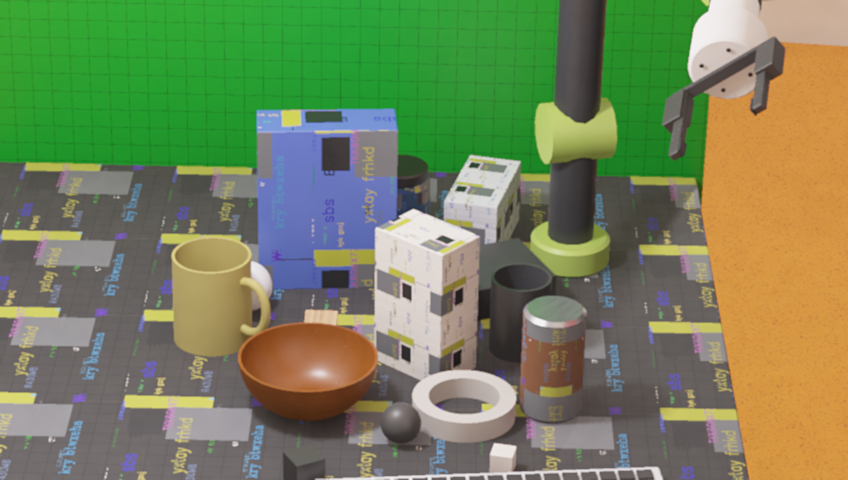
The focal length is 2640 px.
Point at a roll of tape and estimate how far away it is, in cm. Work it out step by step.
Pixel: (465, 388)
Edges: (413, 406), (515, 406)
Span in the image = 515 - 413 = 102 px
Real span ≈ 10.7 cm
Distance from the camera = focal length · real span / span in the image = 2640 · 10.7 / 102 = 276.9 cm
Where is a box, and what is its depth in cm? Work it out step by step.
Pixel: (426, 295)
Edges: (423, 379), (428, 216)
Span in the image = √((428 - 423)² + (379 - 216)²) = 163 px
Real span ≈ 17.7 cm
Distance from the camera = focal length · real span / span in the image = 2640 · 17.7 / 163 = 286.7 cm
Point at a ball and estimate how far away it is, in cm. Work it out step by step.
Pixel: (400, 423)
Edges: (400, 402), (400, 443)
Span in the image = 443 - 402 = 41 px
Real span ≈ 4.2 cm
Distance from the camera = focal length · real span / span in the image = 2640 · 4.2 / 41 = 270.4 cm
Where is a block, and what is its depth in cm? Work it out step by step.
Pixel: (303, 464)
Edges: (283, 462), (324, 462)
Span in the image = 324 - 283 = 41 px
Real span ≈ 4.2 cm
Distance from the camera = focal length · real span / span in the image = 2640 · 4.2 / 41 = 270.4 cm
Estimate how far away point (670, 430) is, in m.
2.775
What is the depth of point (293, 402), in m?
2.725
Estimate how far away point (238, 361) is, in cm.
276.9
